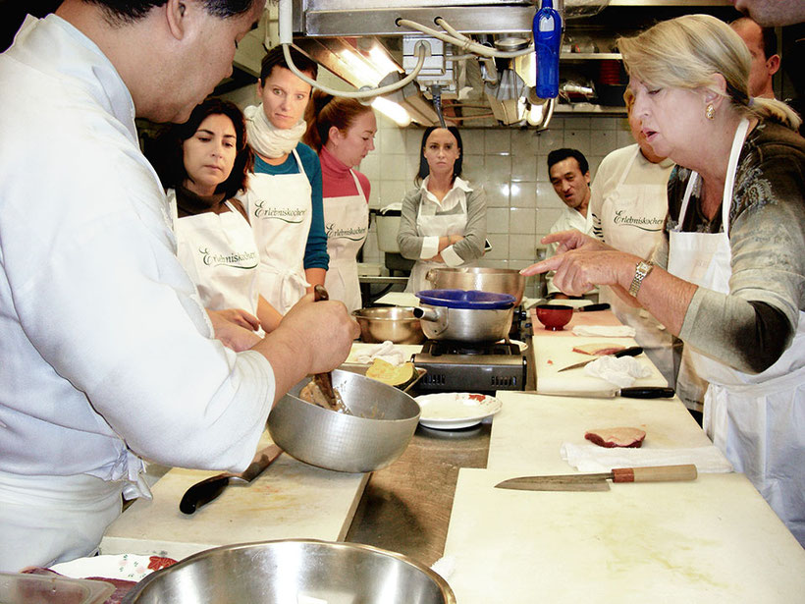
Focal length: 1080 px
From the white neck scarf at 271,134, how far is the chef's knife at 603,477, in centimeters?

167.9

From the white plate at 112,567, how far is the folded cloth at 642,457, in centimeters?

84.4

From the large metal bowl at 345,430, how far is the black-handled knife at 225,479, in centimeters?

20.4

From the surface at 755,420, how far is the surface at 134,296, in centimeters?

129.4

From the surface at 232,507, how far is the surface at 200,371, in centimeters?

40.4

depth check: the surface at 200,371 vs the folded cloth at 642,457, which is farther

folded cloth at 642,457

